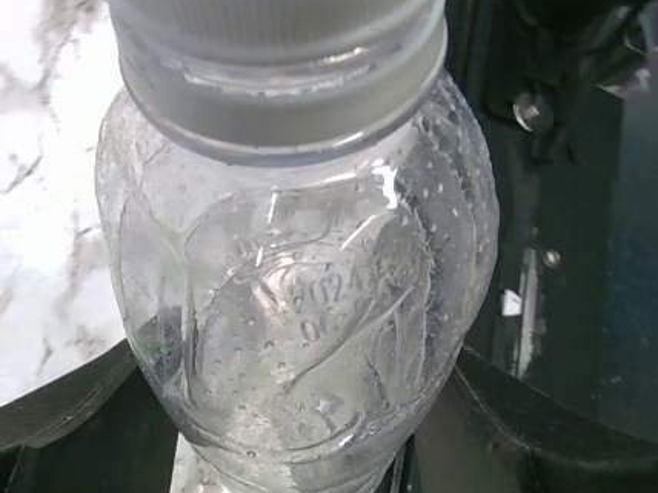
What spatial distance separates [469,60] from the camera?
39.8 cm

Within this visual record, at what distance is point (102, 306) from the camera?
28.8 centimetres

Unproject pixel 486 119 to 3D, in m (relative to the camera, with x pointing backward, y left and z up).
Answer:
(-0.393, -0.103, 0.083)

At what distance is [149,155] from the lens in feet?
0.24

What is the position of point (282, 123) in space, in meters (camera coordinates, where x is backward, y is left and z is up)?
(-0.065, 0.005, 0.013)

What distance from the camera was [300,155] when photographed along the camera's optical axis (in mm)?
68

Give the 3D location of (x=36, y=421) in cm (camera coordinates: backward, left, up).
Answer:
(-8.0, 3.9, -2.4)

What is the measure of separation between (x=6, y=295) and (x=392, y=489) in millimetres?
220

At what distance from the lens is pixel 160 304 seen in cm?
8.0

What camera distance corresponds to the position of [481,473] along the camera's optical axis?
0.258ft

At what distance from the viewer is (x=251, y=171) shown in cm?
7.1

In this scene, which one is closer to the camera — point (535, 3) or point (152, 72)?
point (152, 72)

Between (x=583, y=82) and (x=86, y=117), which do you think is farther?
(x=583, y=82)

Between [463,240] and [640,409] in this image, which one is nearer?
[463,240]

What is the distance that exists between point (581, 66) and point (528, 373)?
8.59 inches

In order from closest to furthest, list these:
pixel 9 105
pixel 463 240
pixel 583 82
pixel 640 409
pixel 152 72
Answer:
pixel 152 72 → pixel 463 240 → pixel 9 105 → pixel 640 409 → pixel 583 82

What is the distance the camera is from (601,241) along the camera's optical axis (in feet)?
1.33

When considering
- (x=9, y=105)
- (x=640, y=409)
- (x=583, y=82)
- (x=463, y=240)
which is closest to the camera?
(x=463, y=240)

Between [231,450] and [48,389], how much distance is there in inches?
1.21

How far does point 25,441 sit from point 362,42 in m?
0.06

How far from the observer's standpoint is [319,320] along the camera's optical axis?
2.91 inches

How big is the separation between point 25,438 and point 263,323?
0.107 ft
